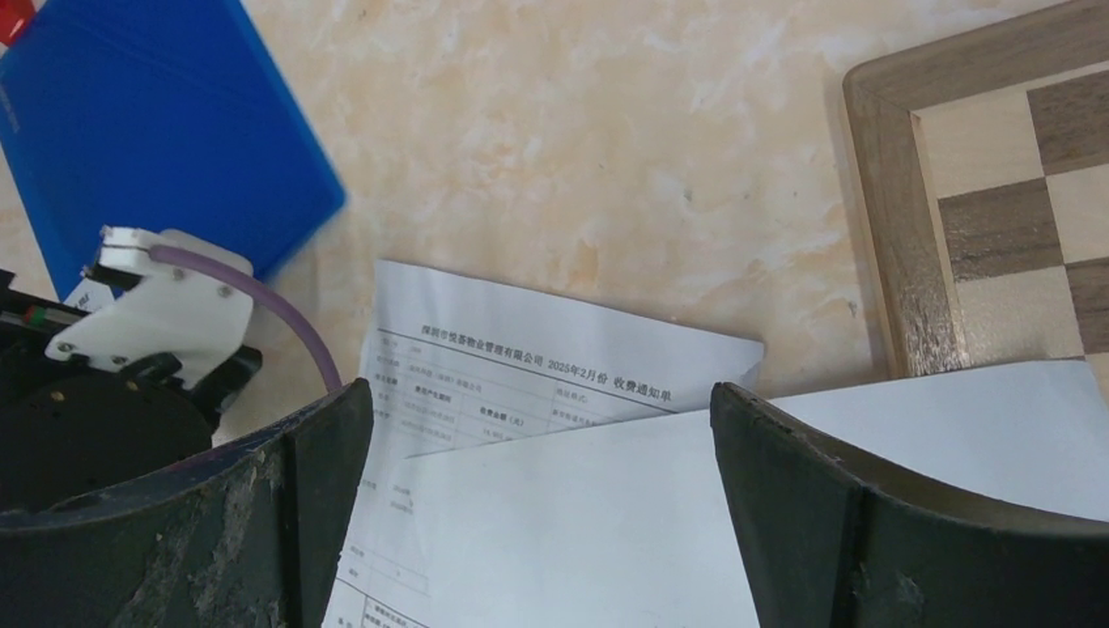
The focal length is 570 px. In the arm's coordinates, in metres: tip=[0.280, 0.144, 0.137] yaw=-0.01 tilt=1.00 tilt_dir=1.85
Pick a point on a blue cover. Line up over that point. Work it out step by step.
Blue cover: at (156, 136)
Spot straight below the gripper: (651, 378)
Offset right in the picture ≈ -0.353 m
Offset up in the picture ≈ 0.166 m
Picture right, in the arm's axes = (cos(yaw), sin(yaw)) = (cos(-0.01), sin(-0.01)) = (1.000, -0.010)
Picture up, in the arm's axes = (-sin(yaw), cos(yaw)) = (0.010, 1.000)
Move = offset right × picture right + offset up × picture up = -0.353 × (1.000, -0.010) + 0.166 × (0.010, 1.000) = (-0.351, 0.170) m
Goal = tip + move = (0.280, 0.144) + (-0.351, 0.170) = (-0.071, 0.314) m
Length of the move = √((-0.351)² + 0.170²) = 0.390 m
Lined up before moving (within 0.02 m)? 0.390 ≥ 0.02, so no
